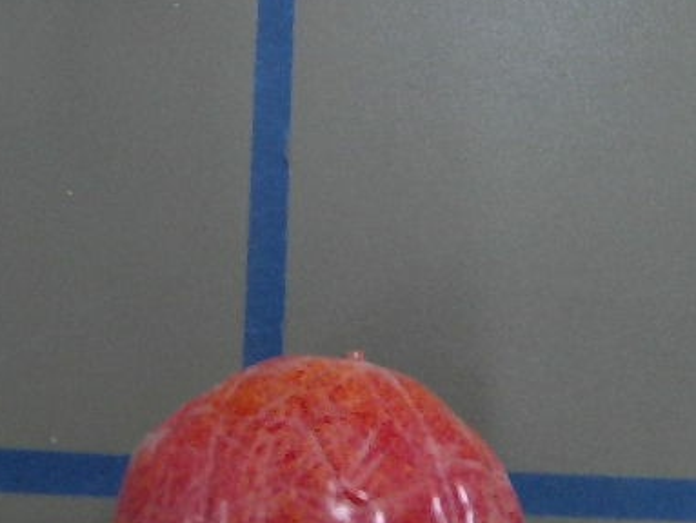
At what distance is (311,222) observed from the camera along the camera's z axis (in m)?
0.217

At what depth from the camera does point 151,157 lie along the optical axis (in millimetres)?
215

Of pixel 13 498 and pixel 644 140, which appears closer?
pixel 13 498

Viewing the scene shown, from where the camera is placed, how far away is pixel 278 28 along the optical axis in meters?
0.223

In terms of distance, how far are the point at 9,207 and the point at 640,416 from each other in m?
0.168

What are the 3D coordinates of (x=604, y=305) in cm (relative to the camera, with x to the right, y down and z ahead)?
(6.6, 1.1, 22.1)

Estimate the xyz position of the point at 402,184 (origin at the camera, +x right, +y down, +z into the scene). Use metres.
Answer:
(0.014, -0.020, 0.221)

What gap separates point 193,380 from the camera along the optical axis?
8.19 inches

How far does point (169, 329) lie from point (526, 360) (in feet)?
0.296

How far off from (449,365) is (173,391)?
69mm

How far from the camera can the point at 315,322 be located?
0.700ft

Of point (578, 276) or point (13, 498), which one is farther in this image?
point (578, 276)

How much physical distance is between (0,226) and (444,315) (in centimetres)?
11.5

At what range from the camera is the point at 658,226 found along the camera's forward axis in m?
0.225

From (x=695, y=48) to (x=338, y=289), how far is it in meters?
0.120

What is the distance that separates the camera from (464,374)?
0.705 ft

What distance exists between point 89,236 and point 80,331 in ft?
0.078

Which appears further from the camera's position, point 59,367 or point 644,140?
point 644,140

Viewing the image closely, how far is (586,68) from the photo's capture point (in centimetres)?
23.0

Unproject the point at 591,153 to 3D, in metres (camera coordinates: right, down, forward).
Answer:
(0.065, -0.029, 0.226)

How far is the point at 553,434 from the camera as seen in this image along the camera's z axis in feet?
0.706
